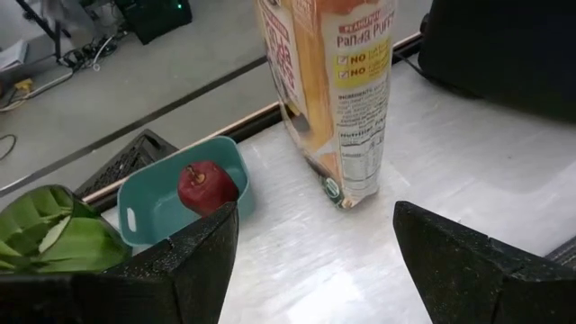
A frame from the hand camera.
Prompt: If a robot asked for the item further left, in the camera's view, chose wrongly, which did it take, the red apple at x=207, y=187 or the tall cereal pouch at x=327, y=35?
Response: the tall cereal pouch

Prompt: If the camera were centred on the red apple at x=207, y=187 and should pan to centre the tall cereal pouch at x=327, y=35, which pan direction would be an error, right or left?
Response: left

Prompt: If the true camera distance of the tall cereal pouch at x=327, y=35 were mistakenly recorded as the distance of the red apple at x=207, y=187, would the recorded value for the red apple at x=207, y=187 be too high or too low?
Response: too low

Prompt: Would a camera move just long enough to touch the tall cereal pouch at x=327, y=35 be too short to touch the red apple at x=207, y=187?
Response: yes

